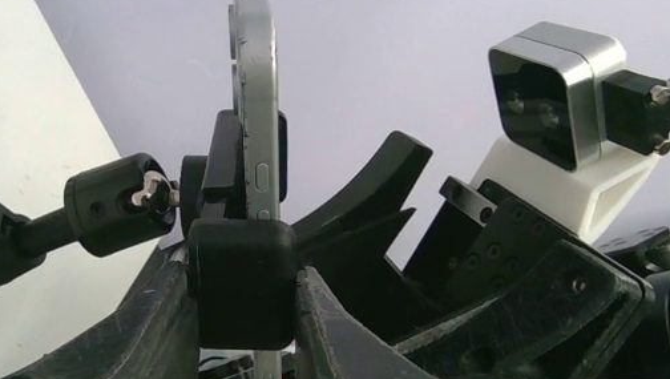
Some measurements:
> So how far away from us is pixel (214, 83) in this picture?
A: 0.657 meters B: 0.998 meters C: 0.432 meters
A: 0.657 meters
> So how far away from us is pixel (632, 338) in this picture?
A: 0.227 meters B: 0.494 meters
A: 0.227 meters
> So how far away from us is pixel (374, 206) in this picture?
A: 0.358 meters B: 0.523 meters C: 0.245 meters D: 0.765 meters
C: 0.245 meters
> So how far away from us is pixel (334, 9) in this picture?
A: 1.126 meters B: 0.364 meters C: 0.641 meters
C: 0.641 meters
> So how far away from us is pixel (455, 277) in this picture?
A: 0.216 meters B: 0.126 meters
A: 0.216 meters
